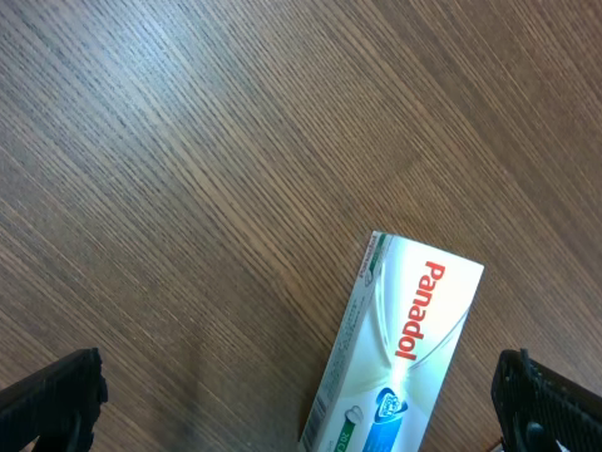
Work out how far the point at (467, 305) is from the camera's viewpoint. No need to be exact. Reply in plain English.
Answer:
Close to 0.20 m.
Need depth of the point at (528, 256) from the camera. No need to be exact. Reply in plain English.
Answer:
It's roughly 0.23 m from the lens.
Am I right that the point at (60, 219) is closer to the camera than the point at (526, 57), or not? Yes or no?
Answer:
yes
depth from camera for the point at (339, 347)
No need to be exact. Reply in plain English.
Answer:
Depth: 0.20 m.
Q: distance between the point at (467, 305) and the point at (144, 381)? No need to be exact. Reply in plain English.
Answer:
It comes to 0.16 m.
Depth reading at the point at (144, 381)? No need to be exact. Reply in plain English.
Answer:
Its depth is about 0.19 m.
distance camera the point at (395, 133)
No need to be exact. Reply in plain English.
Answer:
It's 0.21 m away.
